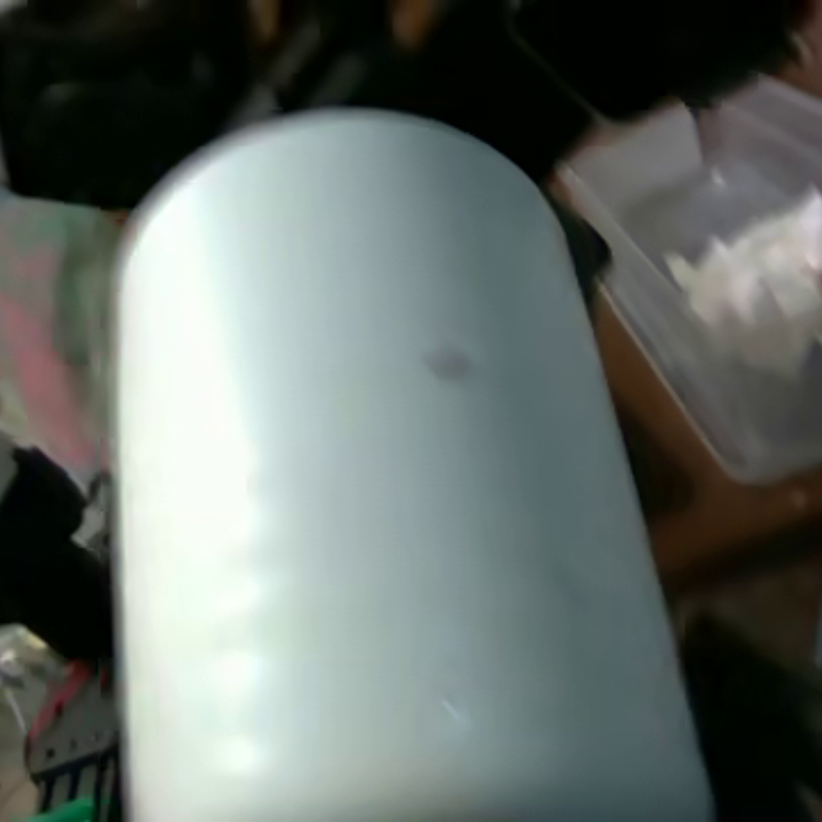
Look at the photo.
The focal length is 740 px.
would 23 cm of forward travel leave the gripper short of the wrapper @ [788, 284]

Yes.

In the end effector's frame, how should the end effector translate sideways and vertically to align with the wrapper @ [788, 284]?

You'd move 26.4 cm right and 3.7 cm down.

